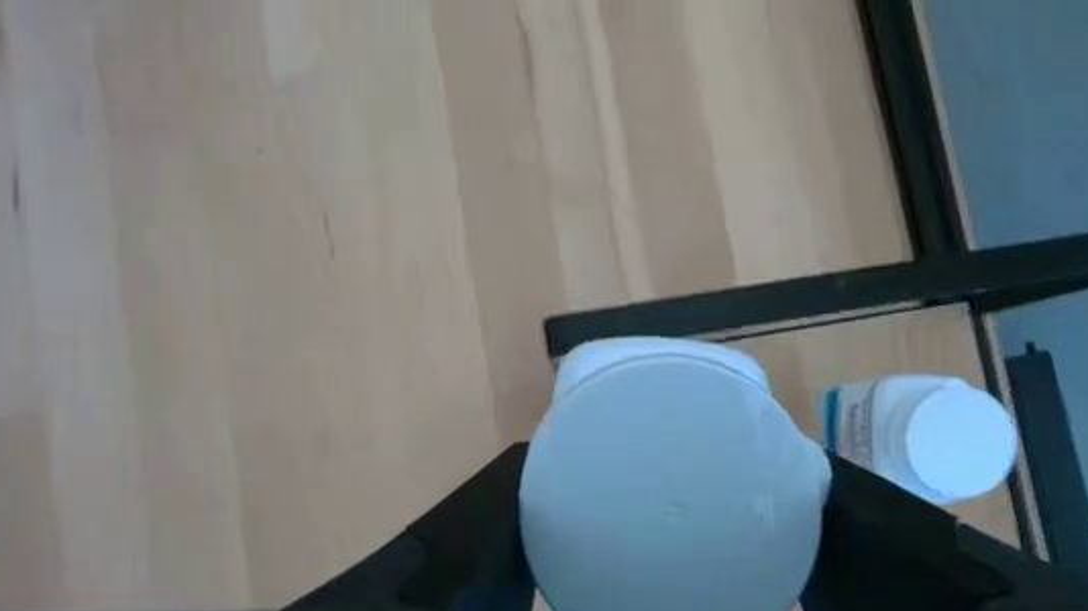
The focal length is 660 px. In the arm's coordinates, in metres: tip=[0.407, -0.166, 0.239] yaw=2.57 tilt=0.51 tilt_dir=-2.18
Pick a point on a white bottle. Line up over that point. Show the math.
White bottle: at (671, 524)
Going straight down, the gripper lands at: (654, 473)
Offset right in the image ≈ -0.001 m
Offset up in the image ≈ -0.006 m
Image right, in the arm's axes = (cos(yaw), sin(yaw)) = (cos(2.57), sin(2.57)) = (-0.841, 0.541)
Image up, in the arm's axes = (-sin(yaw), cos(yaw)) = (-0.541, -0.841)
Move = offset right × image right + offset up × image up = -0.001 × (-0.841, 0.541) + (-0.006) × (-0.541, -0.841) = (0.004, 0.005) m
New position = tip + move = (0.407, -0.166) + (0.004, 0.005) = (0.411, -0.161) m
Distance to move = √(0.004² + 0.005²) = 0.006 m
Lined up before the move (within 0.02 m)? 0.006 < 0.02, so yes
